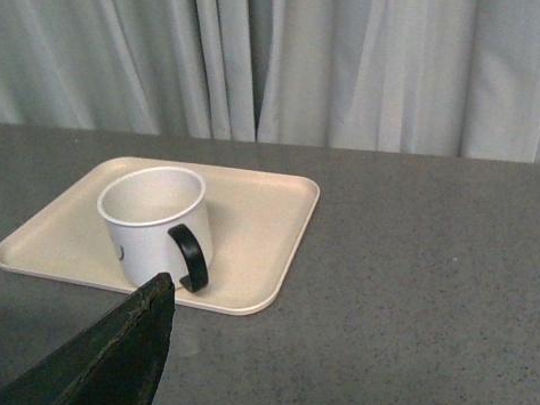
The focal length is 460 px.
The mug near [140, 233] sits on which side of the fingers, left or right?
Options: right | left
left
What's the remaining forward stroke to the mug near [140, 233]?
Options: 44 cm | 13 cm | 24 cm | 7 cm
24 cm
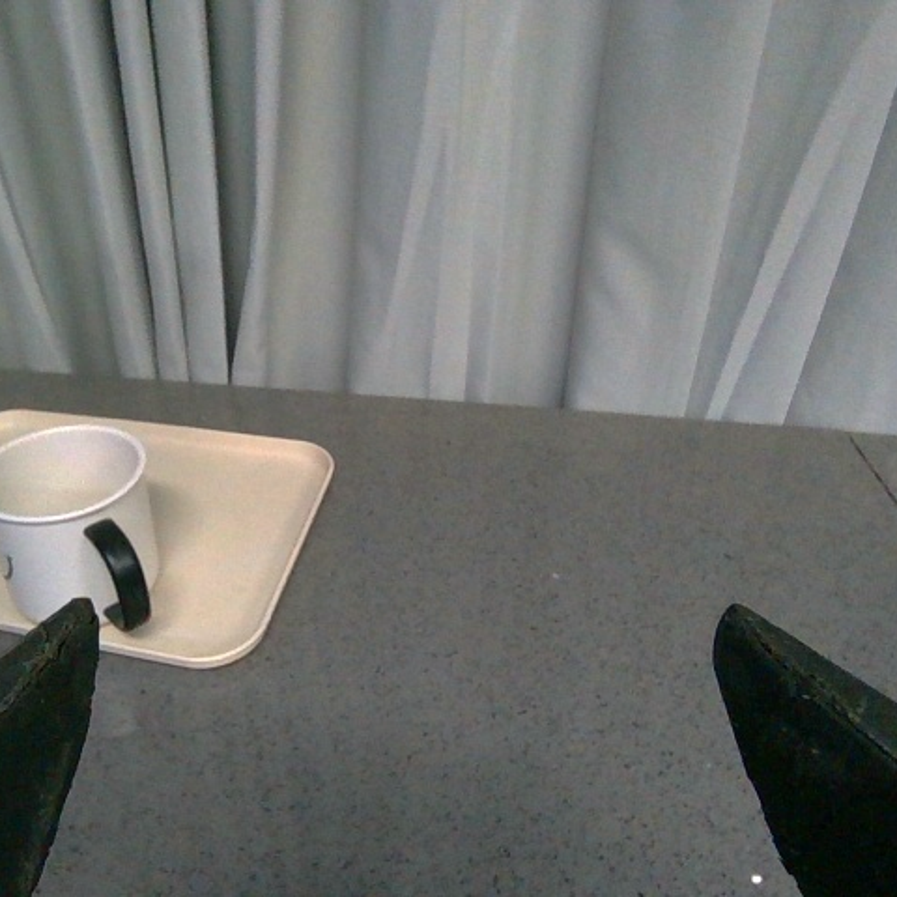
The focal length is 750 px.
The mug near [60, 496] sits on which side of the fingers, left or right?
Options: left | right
left
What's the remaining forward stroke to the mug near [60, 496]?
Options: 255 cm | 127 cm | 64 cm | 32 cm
32 cm
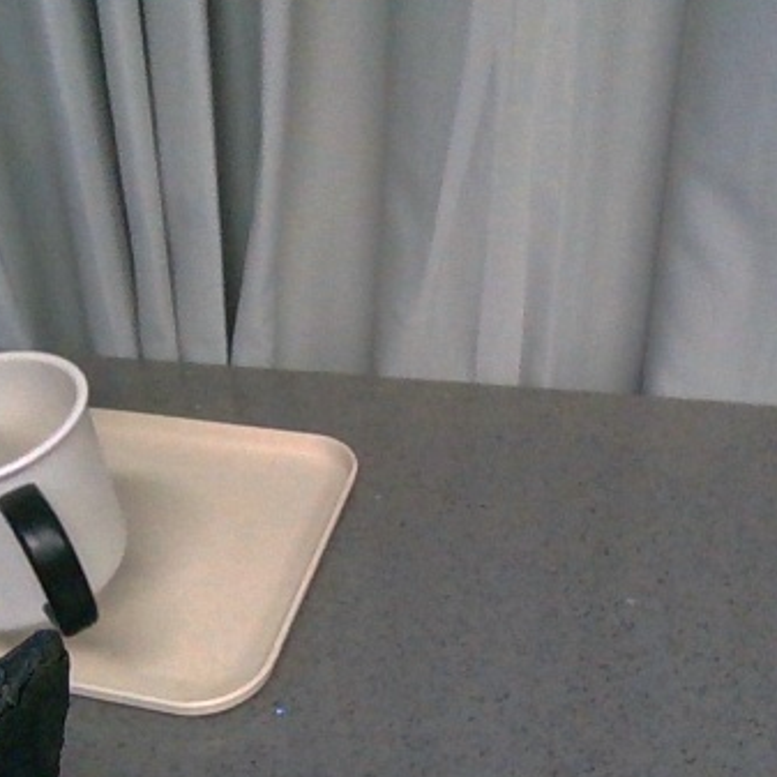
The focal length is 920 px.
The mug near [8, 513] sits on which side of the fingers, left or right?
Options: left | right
left
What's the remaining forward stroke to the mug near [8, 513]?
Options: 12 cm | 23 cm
23 cm
